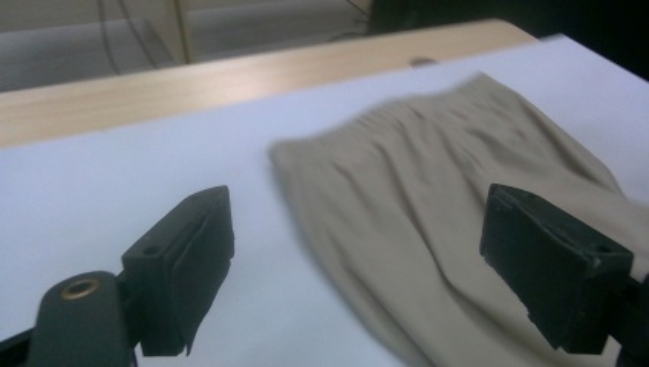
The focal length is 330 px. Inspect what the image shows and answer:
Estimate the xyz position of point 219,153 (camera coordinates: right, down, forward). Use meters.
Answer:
(-0.078, -0.022, 0.245)

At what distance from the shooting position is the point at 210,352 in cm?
16.3

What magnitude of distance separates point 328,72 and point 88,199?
0.269 metres

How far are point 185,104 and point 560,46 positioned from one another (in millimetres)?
518

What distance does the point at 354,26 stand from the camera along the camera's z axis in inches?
62.38

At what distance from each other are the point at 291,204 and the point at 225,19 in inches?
53.26

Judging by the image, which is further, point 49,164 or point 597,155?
point 597,155

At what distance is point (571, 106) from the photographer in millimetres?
372

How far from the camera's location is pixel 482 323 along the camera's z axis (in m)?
0.188

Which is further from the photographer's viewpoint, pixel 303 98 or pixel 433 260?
pixel 303 98

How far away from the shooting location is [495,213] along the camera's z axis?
0.087 metres

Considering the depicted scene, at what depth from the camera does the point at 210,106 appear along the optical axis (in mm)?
307

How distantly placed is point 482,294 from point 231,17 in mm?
1441

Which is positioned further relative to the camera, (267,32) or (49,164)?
(267,32)

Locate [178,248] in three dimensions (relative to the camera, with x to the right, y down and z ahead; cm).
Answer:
(-2.9, 1.3, 6.7)

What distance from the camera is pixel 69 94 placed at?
0.977 feet

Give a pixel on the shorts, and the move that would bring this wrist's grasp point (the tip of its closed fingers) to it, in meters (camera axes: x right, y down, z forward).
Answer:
[429, 201], offset (0.065, 0.005, 0.123)

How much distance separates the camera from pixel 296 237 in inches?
8.26
